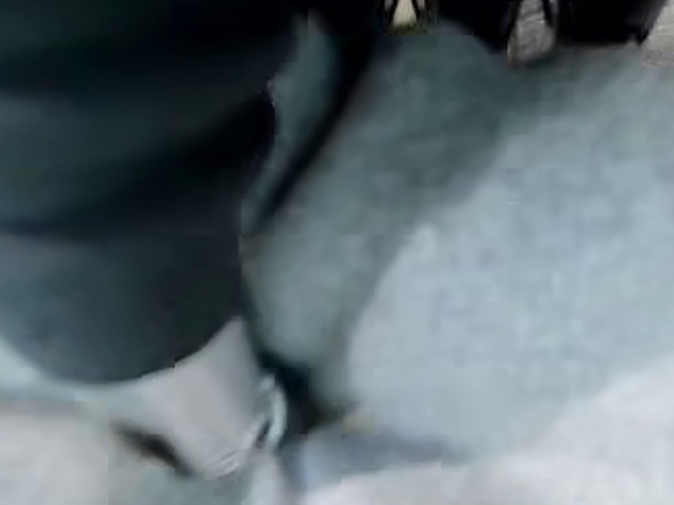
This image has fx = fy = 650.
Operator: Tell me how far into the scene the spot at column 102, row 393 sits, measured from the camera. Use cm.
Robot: 9.9 cm.
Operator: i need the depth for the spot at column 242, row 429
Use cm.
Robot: 10.3 cm.
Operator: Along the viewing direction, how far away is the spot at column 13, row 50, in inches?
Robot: 2.3 in.
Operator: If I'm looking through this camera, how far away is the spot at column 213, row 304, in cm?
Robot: 9.0 cm.
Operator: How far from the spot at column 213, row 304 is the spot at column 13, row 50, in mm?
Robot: 40 mm.
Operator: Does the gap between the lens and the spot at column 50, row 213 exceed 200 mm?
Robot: No.
